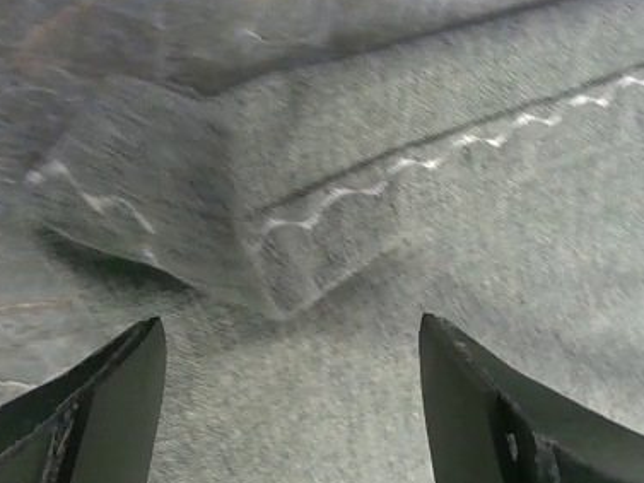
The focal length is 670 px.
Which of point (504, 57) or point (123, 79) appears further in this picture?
point (504, 57)

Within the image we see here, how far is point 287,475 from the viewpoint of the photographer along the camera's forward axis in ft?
0.699

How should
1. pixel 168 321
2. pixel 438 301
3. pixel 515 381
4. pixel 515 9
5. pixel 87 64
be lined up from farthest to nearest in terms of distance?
1. pixel 438 301
2. pixel 515 9
3. pixel 168 321
4. pixel 87 64
5. pixel 515 381

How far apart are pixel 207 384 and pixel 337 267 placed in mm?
50

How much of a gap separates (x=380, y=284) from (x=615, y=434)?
125 mm

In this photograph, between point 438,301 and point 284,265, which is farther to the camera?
point 438,301

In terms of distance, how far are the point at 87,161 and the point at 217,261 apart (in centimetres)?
4.1

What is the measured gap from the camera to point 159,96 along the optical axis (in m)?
0.155

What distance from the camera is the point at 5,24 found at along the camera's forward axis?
139 mm

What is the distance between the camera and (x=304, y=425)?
21.0 centimetres

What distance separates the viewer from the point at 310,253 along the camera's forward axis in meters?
0.189

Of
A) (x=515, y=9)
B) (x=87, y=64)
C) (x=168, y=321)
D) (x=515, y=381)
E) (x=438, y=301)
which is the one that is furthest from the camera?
(x=438, y=301)

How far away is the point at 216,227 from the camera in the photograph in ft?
0.550

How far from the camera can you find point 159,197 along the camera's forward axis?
0.159 metres

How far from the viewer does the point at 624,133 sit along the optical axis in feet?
0.777

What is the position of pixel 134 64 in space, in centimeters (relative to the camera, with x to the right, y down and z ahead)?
(-4.3, -4.1, 15.3)

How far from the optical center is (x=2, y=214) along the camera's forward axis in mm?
151

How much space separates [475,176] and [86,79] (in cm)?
12.0

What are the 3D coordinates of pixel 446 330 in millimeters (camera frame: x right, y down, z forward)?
(25, 18, 137)

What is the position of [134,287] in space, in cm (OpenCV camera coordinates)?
(-4.8, 1.2, 16.8)

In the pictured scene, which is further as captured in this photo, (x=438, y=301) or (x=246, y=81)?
(x=438, y=301)

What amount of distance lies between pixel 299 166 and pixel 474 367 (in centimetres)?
8.6
